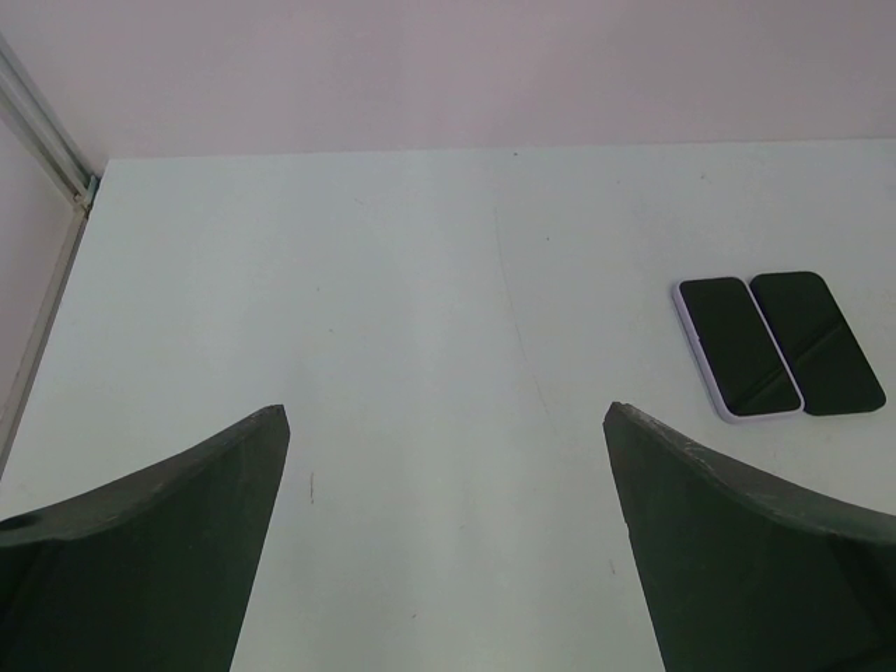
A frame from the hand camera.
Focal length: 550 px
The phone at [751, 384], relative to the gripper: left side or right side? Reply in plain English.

To bring the tool in line with the phone at [751, 384], nudge it right.

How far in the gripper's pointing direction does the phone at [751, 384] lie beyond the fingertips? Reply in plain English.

The along-axis distance from the fingertips to the phone at [751, 384] works out to 19.5 cm.

